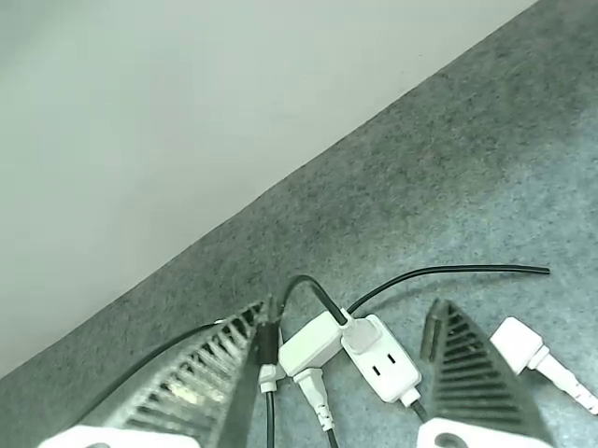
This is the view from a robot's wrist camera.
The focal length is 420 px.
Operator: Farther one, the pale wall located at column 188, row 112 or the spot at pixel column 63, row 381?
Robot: The spot at pixel column 63, row 381
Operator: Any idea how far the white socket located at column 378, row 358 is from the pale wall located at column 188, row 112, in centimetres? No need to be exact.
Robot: 20 centimetres
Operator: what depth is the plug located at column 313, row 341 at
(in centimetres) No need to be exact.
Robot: 28 centimetres
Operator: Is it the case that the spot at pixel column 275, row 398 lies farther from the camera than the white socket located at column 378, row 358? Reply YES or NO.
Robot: YES
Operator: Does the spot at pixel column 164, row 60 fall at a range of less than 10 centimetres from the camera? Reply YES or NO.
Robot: NO
